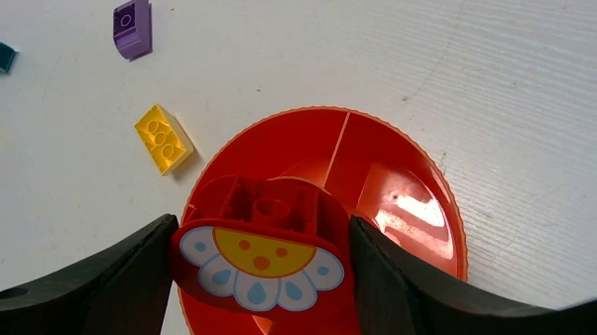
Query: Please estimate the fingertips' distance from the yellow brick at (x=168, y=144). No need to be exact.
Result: Distance from the claw tips to the yellow brick at (x=168, y=144) is estimated at 215 mm.
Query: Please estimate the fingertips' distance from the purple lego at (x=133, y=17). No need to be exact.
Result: Distance from the claw tips to the purple lego at (x=133, y=17) is estimated at 343 mm.
